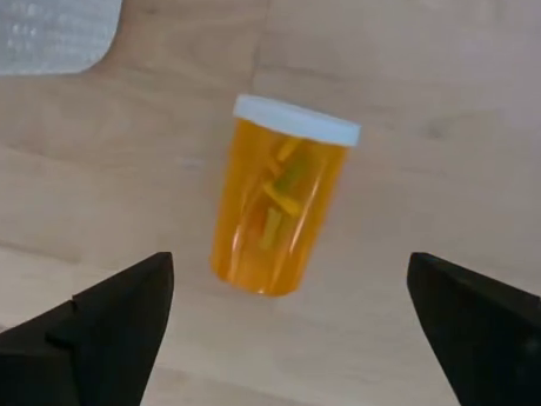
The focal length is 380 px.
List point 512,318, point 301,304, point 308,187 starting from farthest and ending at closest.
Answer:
point 301,304, point 308,187, point 512,318

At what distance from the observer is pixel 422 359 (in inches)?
7.43

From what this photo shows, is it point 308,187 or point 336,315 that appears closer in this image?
point 308,187

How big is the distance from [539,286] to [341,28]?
14.4 centimetres

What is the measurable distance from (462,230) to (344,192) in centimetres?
5.5

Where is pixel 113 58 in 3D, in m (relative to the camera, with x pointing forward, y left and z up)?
(0.152, 0.065, 0.060)

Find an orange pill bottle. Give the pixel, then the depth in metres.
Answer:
(280, 200), 0.144 metres

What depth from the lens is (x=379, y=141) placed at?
160mm

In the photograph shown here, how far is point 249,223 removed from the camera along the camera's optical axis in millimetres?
147

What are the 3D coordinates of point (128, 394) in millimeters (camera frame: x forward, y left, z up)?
(77, 30, -40)

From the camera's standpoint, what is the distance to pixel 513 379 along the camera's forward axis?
7.1cm

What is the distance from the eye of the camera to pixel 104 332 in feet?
0.217

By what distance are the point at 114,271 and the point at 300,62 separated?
127 mm

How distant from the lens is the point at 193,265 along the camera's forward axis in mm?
178

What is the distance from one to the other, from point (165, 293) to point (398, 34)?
127 millimetres

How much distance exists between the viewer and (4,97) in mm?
158

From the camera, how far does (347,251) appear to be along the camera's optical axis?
0.571 ft

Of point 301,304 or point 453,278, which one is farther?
point 301,304
